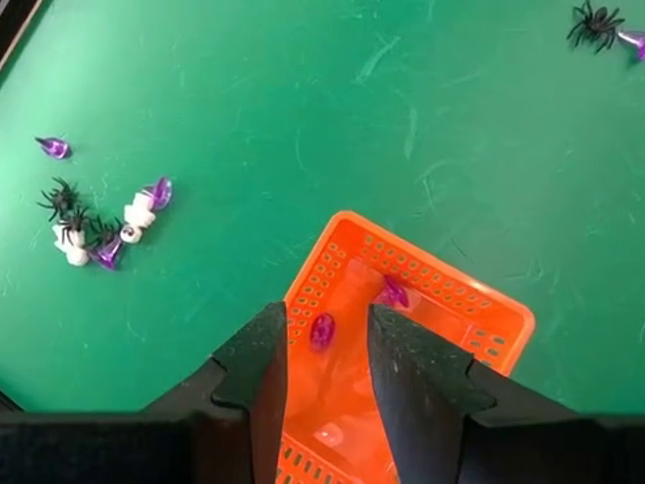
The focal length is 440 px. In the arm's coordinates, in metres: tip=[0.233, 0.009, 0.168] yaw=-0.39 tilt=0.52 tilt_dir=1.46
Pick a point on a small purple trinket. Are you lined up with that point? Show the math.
Small purple trinket: pixel (321, 331)
Spot straight below the gripper: (347, 316)
Error right in the image ~ -0.016 m
Error up in the image ~ -0.010 m
Image right, in the arm's axes = (cos(yaw), sin(yaw)) = (cos(-0.39), sin(-0.39)) = (0.925, -0.380)
Image up, in the arm's axes = (-sin(yaw), cos(yaw)) = (0.380, 0.925)
Move = error right * image right + error up * image up = -0.016 * (0.925, -0.380) + (-0.010) * (0.380, 0.925) = (-0.019, -0.003) m
Target = tip + move = (0.233, 0.009) + (-0.019, -0.003) = (0.214, 0.006) m
Length of the move = sqrt((-0.019)**2 + (-0.003)**2) = 0.019 m
Lined up (within 0.02 m)? 0.019 < 0.02, so yes
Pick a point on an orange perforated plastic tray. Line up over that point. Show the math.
Orange perforated plastic tray: pixel (333, 452)
Spot straight below the gripper: (347, 316)
Error right in the image ~ -0.010 m
Error up in the image ~ -0.084 m
Image right, in the arm's axes = (cos(yaw), sin(yaw)) = (cos(-0.39), sin(-0.39)) = (0.925, -0.380)
Image up, in the arm's axes = (-sin(yaw), cos(yaw)) = (0.380, 0.925)
Move = error right * image right + error up * image up = -0.010 * (0.925, -0.380) + (-0.084) * (0.380, 0.925) = (-0.041, -0.074) m
Target = tip + move = (0.233, 0.009) + (-0.041, -0.074) = (0.192, -0.065) m
Length of the move = sqrt((-0.041)**2 + (-0.074)**2) = 0.085 m
Lined up before the move (within 0.02 m)? 0.085 >= 0.02, so no
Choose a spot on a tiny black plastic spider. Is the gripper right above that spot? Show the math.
Tiny black plastic spider: pixel (597, 26)
Spot straight below the gripper: (347, 316)
Error right in the image ~ 0.162 m
Error up in the image ~ 0.181 m
Image right, in the arm's axes = (cos(yaw), sin(yaw)) = (cos(-0.39), sin(-0.39)) = (0.925, -0.380)
Image up, in the arm's axes = (-sin(yaw), cos(yaw)) = (0.380, 0.925)
Move = error right * image right + error up * image up = 0.162 * (0.925, -0.380) + 0.181 * (0.380, 0.925) = (0.219, 0.106) m
Target = tip + move = (0.233, 0.009) + (0.219, 0.106) = (0.452, 0.115) m
Length of the move = sqrt(0.219**2 + 0.106**2) = 0.243 m
Lined up (within 0.02 m)? 0.243 >= 0.02, so no
